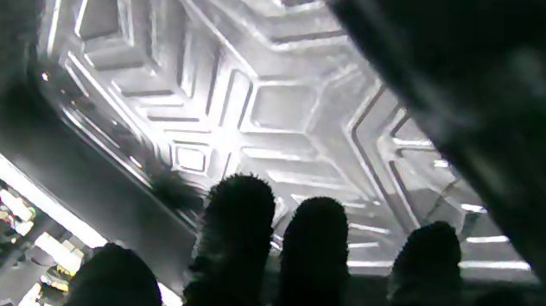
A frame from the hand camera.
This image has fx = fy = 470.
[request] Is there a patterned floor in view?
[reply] Yes.
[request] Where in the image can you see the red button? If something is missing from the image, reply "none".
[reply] none
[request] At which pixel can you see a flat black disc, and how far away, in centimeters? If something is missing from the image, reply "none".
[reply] none
